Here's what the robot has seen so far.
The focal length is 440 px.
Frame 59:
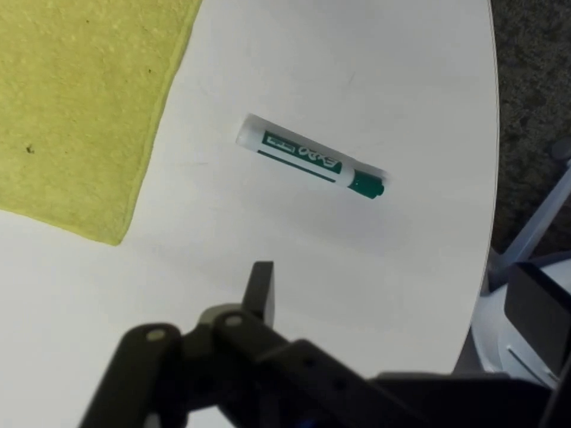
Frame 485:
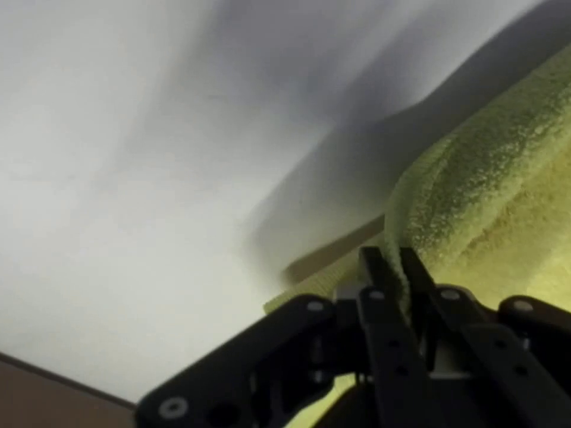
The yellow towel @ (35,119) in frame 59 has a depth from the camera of 31.7 cm.
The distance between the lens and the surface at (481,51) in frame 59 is 30.8 cm.
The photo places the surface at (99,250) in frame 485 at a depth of 22.2 cm.
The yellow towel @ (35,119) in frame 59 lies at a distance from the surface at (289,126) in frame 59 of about 17.8 cm.
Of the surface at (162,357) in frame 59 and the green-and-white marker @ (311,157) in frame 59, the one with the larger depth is the green-and-white marker @ (311,157) in frame 59.
